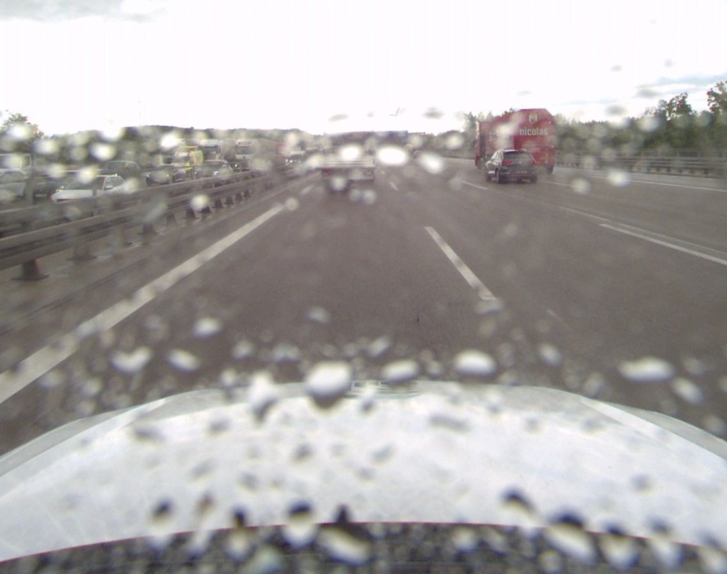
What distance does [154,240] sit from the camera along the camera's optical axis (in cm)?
1007

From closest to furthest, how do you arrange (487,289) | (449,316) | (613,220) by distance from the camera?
1. (449,316)
2. (487,289)
3. (613,220)

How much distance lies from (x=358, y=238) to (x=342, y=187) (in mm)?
10717

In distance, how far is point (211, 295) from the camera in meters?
6.57

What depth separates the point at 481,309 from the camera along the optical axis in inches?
233

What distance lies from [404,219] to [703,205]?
7.68 meters

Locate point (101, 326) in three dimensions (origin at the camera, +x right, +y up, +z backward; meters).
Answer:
(-2.24, -0.30, -5.46)

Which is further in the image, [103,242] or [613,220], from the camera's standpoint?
[613,220]

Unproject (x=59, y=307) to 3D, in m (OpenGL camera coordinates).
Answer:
(-2.91, -0.17, -6.08)

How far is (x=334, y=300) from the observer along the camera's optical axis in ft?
20.5

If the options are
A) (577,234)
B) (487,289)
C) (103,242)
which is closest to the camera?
(487,289)

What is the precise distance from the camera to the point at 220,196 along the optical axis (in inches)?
600

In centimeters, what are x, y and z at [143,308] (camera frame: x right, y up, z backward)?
(-209, -18, -605)

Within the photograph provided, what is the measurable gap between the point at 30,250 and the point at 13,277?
0.68 meters

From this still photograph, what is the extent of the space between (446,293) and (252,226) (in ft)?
21.8

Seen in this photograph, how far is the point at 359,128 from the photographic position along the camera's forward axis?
22837 millimetres

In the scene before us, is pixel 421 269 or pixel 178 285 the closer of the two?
pixel 178 285

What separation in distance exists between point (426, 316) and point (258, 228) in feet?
22.8

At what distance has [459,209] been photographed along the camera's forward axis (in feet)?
50.1

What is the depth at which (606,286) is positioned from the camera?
666 centimetres

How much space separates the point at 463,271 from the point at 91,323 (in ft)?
13.7

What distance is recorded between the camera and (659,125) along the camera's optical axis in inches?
2619

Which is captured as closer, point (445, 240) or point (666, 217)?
point (445, 240)
